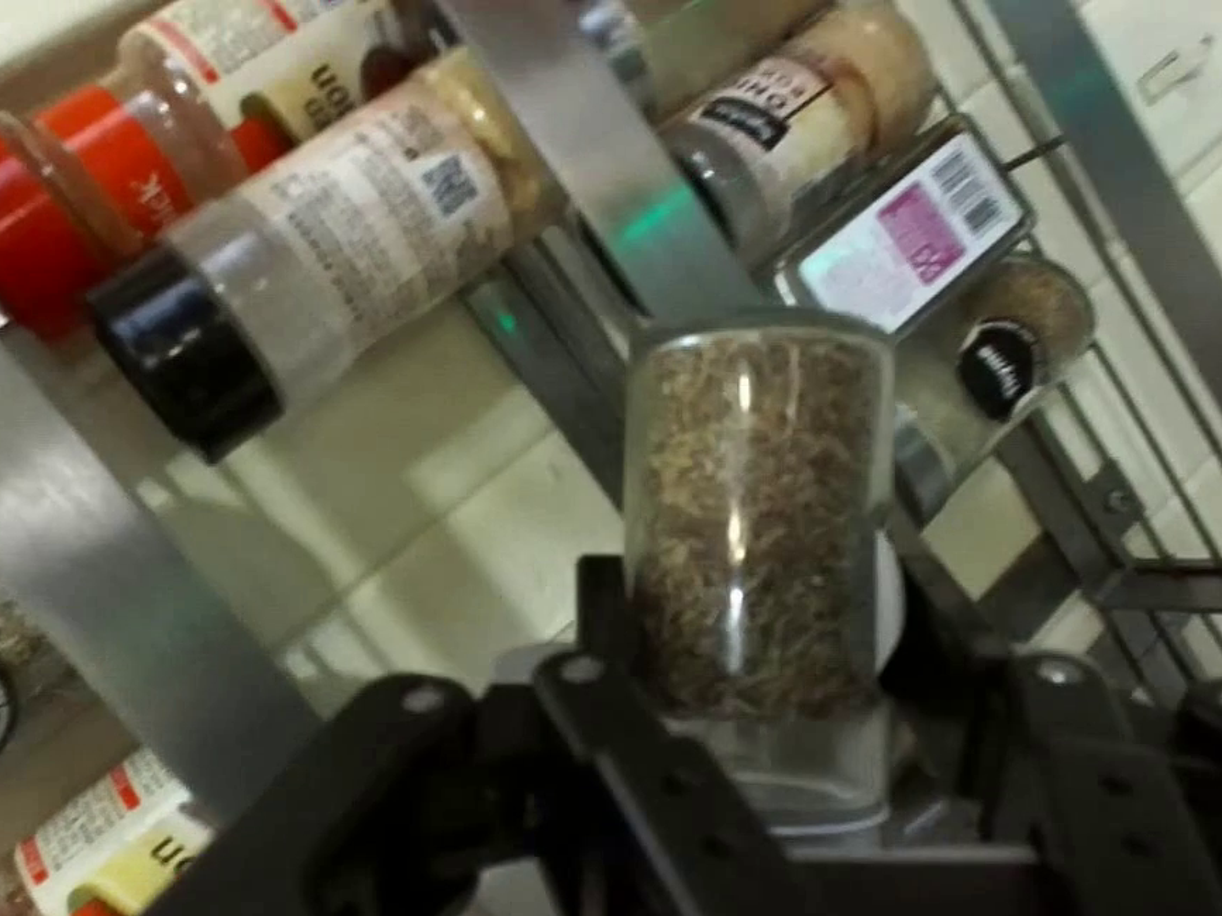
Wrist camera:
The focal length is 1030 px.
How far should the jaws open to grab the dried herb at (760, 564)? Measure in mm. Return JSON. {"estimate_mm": 37}
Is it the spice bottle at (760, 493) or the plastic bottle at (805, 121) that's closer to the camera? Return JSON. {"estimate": "spice bottle"}
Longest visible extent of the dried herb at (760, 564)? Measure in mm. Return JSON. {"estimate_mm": 56}
